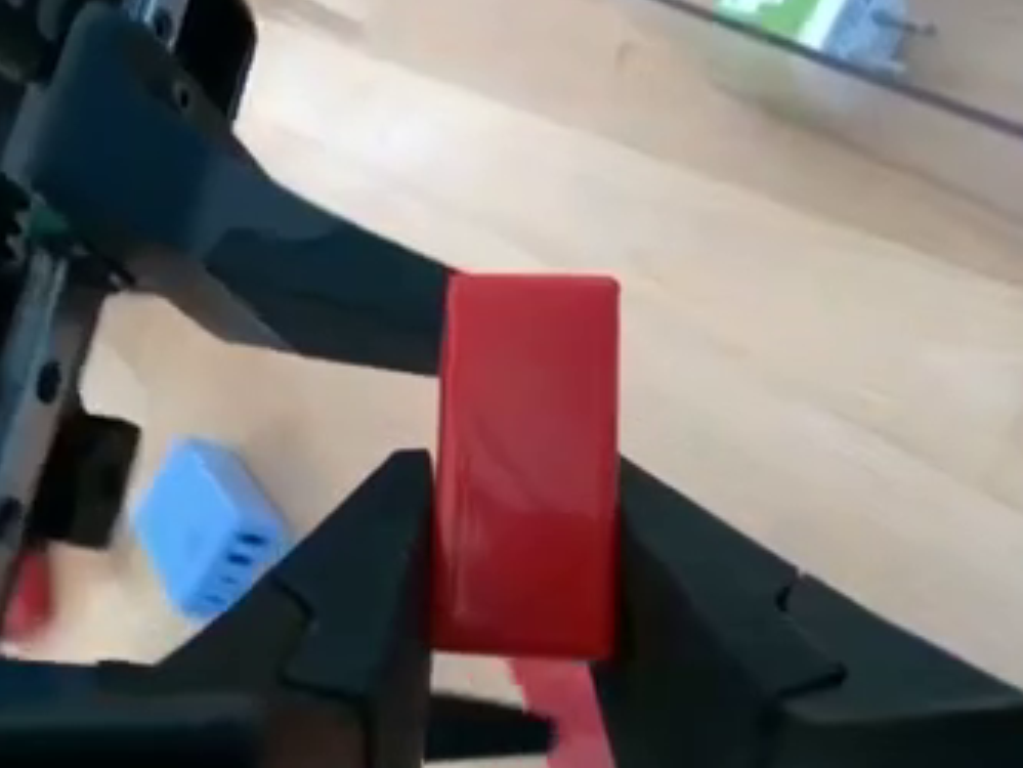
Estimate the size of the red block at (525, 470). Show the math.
Actual size ≈ 3.4 cm
Edge pixels: (525, 278), (525, 655)
Size in pixels = 655 - 278 = 377 px
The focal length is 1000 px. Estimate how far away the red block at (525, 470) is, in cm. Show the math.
Depth = focal length · actual size / size in pixels = 1000 · 3.4 / 377 = 9.0 cm
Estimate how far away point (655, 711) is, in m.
0.080
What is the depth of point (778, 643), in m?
0.064
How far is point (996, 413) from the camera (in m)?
0.232
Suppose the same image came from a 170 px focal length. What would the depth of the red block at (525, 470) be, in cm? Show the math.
Depth = focal length · actual size / size in pixels = 170 · 3.4 / 377 = 1.5 cm
